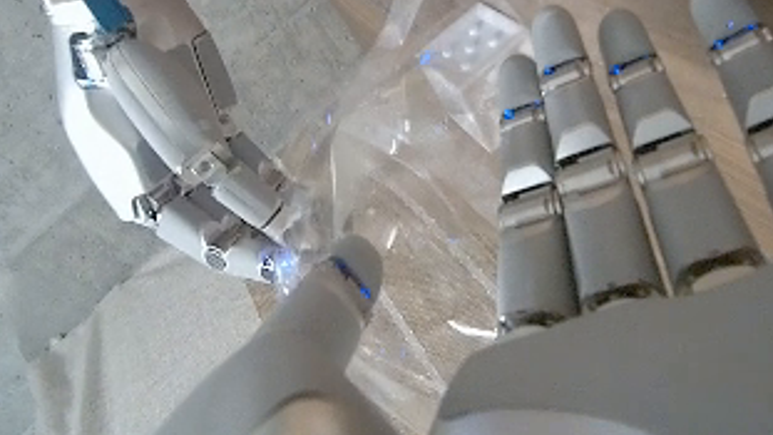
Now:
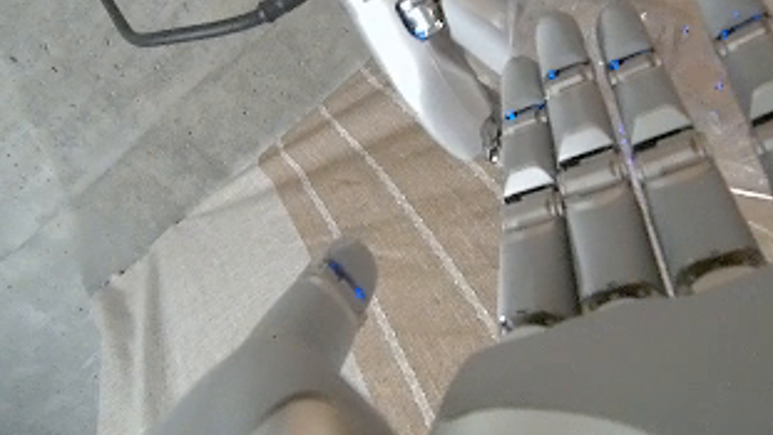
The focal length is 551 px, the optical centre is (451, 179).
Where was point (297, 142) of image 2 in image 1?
hidden
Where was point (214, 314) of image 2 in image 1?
[157, 379]
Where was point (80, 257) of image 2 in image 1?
[17, 321]
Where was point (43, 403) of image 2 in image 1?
out of view
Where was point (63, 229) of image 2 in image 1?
out of view
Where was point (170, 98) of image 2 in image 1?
hidden
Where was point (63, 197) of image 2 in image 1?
out of view
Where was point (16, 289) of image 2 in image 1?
out of view
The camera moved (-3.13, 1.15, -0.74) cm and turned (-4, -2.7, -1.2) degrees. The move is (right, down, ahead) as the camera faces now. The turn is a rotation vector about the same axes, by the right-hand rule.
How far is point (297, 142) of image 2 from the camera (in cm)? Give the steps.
Same point in image 1: hidden, so can't triangulate
Estimated depth ≈ 106.2 cm
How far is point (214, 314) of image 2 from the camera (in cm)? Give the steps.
Same point in image 1: (157, 379)
Lens distortion: small, but non-square pixels can throw off triangulation
Estimated depth ≈ 86.4 cm
